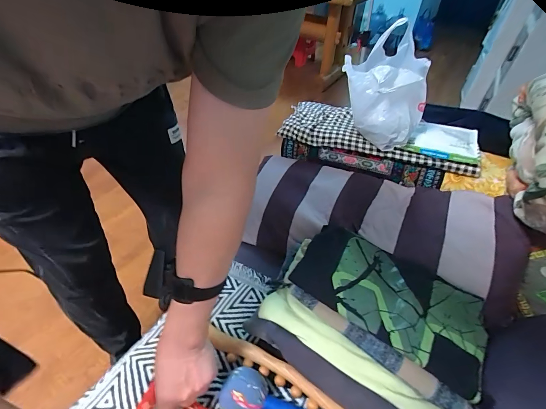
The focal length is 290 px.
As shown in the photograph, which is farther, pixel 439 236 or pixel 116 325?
pixel 116 325

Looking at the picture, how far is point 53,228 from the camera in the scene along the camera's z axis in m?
0.529

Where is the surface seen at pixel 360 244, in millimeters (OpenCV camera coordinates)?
(171, 78, 565)

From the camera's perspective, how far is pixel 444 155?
0.691 meters

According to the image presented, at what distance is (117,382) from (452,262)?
722 millimetres

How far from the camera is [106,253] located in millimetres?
674

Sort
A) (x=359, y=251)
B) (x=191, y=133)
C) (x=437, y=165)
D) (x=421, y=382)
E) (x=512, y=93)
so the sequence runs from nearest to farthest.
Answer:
(x=191, y=133) → (x=421, y=382) → (x=359, y=251) → (x=437, y=165) → (x=512, y=93)

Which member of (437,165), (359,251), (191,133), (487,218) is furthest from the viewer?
(437,165)

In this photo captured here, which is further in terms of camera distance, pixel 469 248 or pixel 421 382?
pixel 469 248

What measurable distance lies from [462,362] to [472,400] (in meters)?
0.048

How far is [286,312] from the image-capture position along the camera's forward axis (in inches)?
19.06

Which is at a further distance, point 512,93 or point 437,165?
point 512,93

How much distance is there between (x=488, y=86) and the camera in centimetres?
190.1

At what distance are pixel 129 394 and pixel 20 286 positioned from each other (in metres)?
1.151

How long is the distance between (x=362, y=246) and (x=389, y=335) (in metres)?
0.173

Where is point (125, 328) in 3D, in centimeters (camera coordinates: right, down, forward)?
(-38.1, 32.2, 75.0)

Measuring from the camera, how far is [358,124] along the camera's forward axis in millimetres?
726

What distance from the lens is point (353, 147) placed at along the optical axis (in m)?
0.767

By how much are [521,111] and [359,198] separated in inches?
15.24

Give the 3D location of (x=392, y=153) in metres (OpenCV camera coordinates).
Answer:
(0.301, -0.129, 0.729)

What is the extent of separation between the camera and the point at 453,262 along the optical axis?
2.112ft

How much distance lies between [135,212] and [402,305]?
1181mm

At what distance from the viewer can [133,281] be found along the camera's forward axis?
1223mm
